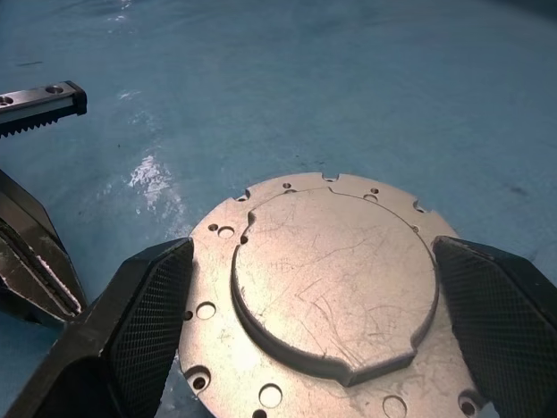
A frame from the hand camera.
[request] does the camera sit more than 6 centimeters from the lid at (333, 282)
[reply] yes
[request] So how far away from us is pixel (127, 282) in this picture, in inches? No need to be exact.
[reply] 3 inches
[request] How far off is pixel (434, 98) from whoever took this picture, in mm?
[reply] 267 millimeters
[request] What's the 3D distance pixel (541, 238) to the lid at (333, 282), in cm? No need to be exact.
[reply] 14 centimeters
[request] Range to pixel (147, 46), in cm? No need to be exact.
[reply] 34 centimeters
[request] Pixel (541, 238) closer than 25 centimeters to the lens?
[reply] yes
